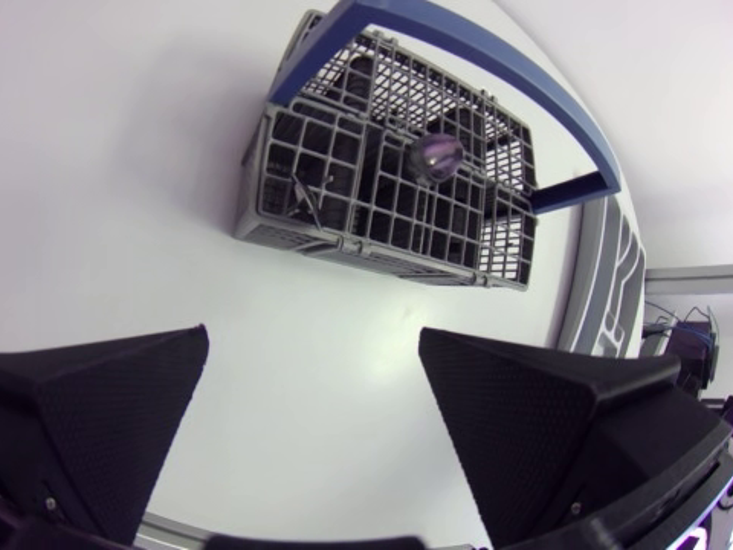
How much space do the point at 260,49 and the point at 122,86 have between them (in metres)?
0.138

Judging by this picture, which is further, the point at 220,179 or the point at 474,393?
the point at 220,179

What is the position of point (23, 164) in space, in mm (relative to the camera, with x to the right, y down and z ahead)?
(-286, -90, 172)

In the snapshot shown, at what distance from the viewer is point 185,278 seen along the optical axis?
0.247 metres

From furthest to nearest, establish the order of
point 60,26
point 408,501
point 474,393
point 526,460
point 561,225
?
point 561,225 → point 408,501 → point 60,26 → point 474,393 → point 526,460

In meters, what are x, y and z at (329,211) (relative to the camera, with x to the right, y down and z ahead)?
(-0.020, -0.034, 0.182)

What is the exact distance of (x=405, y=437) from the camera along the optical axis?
0.346 metres

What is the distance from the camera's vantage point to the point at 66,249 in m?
0.198

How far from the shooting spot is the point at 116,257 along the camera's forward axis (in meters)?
0.220

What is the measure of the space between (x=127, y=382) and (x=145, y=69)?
30.2 centimetres

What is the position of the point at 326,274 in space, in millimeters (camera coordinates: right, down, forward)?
(-36, -1, 304)

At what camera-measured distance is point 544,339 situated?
0.464 metres

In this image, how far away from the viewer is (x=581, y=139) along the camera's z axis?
0.145 meters

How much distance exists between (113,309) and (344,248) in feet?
0.636

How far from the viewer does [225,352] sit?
10.31 inches

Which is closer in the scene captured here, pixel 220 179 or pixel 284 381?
pixel 220 179

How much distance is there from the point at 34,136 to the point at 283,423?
346 millimetres

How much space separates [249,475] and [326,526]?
0.379 feet

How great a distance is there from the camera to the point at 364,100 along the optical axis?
0.610ft

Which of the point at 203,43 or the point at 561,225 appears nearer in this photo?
the point at 203,43

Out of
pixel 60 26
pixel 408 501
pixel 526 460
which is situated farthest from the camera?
pixel 408 501

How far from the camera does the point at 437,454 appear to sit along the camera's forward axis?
1.210 feet

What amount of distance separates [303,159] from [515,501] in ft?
0.579
